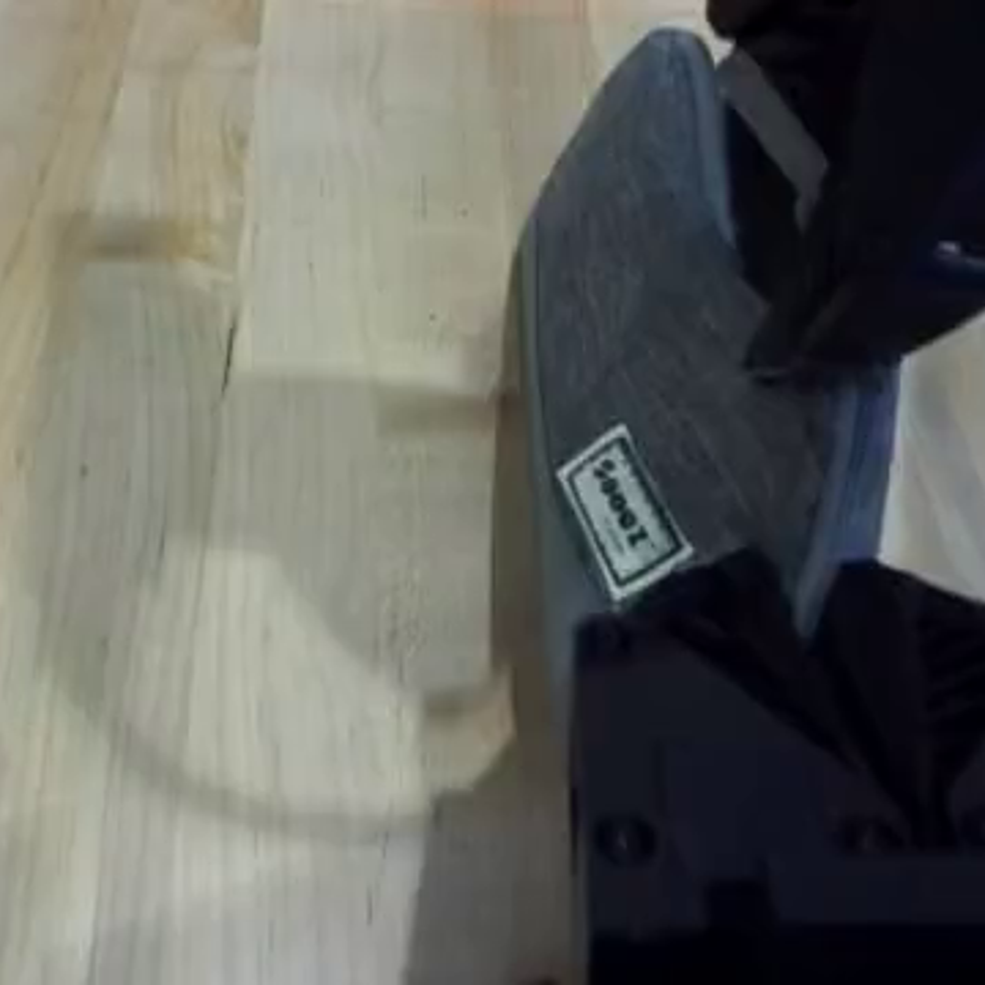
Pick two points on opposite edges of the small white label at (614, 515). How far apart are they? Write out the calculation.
Actual span ≈ 1.7 cm
Edge pixels: (583, 532), (655, 493)
Span in the image = sqrt((655 - 583)^2 + (532 - 493)^2) = 82 px
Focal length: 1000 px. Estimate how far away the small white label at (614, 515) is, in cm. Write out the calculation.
Distance = focal length * actual span / span in the image = 1000 * 1.7 / 82 = 20.7 cm
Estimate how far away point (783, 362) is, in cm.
18.8
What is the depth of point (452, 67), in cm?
40.2
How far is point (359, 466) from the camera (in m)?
0.29
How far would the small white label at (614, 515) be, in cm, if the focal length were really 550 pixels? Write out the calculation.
Distance = focal length * actual span / span in the image = 550 * 1.7 / 82 = 11.4 cm
